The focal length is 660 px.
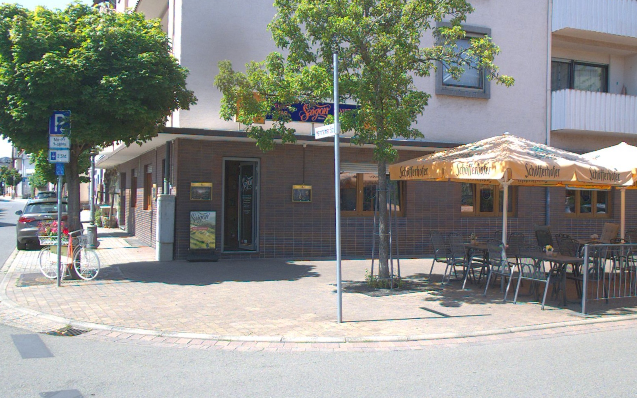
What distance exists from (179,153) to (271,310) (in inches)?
268

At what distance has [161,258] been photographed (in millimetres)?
15546

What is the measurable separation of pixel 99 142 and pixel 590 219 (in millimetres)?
14678

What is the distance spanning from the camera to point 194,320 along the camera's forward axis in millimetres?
8996

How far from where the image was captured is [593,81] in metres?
21.5

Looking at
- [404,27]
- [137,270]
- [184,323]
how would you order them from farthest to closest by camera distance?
1. [137,270]
2. [404,27]
3. [184,323]

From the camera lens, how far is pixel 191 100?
13.9m

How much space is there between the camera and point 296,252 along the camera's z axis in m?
16.6

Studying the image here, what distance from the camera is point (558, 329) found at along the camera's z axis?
8.85 meters

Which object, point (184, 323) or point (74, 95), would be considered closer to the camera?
point (184, 323)

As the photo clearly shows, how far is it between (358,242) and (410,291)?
230 inches

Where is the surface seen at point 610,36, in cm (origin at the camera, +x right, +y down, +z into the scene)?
(890, -471, 1974)

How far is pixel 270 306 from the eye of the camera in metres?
10.0

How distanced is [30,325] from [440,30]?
8.06m

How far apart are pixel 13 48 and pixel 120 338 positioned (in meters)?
6.24

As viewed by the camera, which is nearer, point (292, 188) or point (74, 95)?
point (74, 95)

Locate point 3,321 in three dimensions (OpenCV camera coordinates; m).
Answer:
(-4.35, 1.61, 9.32)

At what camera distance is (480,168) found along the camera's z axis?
10177 mm

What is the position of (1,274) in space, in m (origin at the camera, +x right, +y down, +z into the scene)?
(-6.72, 1.52, 14.27)

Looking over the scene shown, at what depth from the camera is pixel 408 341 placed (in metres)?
7.99

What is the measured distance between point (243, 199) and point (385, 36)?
7403mm

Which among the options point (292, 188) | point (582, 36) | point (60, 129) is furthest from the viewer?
point (582, 36)

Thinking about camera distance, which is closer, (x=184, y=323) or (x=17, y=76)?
(x=184, y=323)
